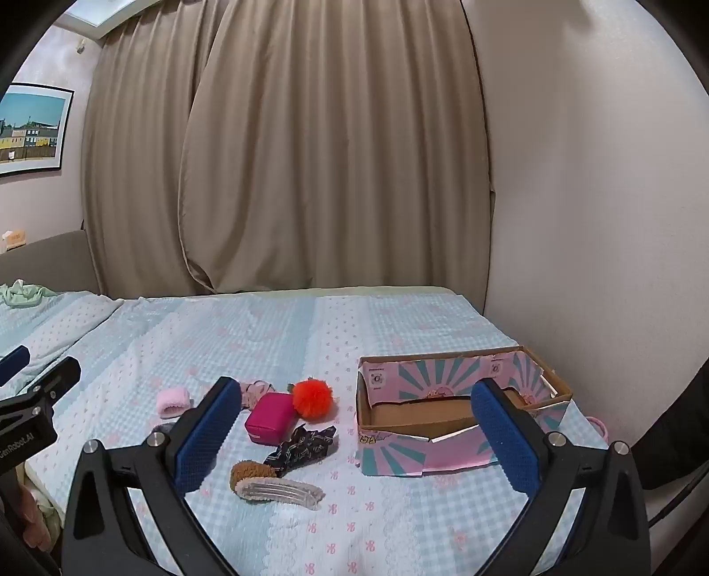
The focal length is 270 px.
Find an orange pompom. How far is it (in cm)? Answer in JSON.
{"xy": [312, 396], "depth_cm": 43.4}
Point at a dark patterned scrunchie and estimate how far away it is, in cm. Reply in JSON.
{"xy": [303, 445], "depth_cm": 35.0}
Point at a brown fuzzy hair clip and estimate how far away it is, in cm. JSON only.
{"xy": [250, 469], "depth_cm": 29.0}
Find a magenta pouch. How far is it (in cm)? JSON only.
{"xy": [270, 417], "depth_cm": 40.2}
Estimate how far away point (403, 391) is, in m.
0.46
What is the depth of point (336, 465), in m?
0.35
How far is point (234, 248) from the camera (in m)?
1.07
